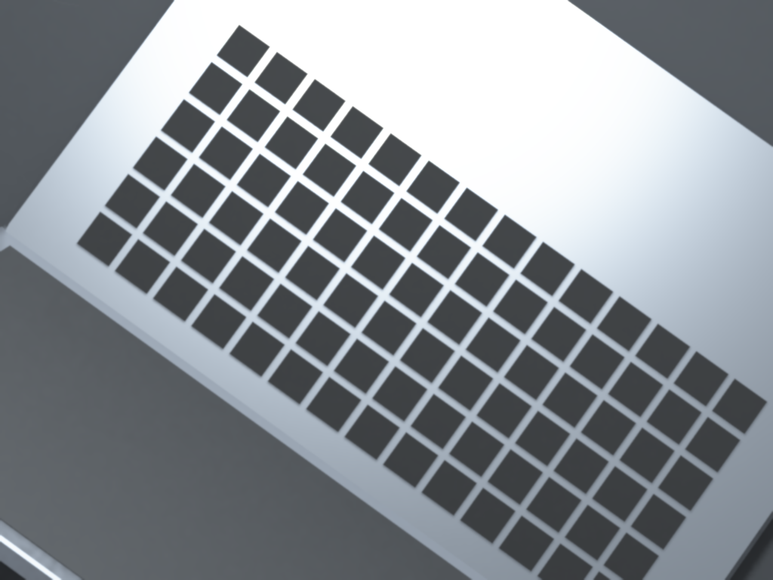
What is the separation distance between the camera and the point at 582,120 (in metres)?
0.98

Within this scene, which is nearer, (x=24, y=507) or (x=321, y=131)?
(x=24, y=507)

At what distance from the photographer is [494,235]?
976mm

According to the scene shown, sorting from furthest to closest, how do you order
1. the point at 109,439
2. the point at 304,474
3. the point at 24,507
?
the point at 304,474
the point at 109,439
the point at 24,507

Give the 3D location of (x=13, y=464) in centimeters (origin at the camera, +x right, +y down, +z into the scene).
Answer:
(-12.8, 6.0, 82.6)

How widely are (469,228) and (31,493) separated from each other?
0.788 feet

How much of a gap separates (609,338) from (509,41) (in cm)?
12.8

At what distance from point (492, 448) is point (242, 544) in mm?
138

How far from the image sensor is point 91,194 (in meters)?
0.97

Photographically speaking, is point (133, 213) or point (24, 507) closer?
point (24, 507)

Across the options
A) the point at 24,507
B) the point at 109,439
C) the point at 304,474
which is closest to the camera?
the point at 24,507

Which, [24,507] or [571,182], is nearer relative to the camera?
[24,507]

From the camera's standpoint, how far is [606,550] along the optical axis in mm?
965

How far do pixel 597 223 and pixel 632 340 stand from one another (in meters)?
0.05

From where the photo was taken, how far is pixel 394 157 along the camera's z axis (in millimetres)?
978

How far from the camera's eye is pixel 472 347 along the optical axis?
97.1 centimetres

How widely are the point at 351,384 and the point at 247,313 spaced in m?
0.05

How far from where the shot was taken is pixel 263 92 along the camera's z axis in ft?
3.22

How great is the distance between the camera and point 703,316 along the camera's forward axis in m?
0.97

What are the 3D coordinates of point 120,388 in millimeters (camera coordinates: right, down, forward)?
(-101, 37, 917)

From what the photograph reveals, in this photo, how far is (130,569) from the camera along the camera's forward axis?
2.670 ft

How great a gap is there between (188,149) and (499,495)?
0.615 ft

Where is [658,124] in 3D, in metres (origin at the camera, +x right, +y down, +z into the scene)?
(0.111, -0.067, 0.982)
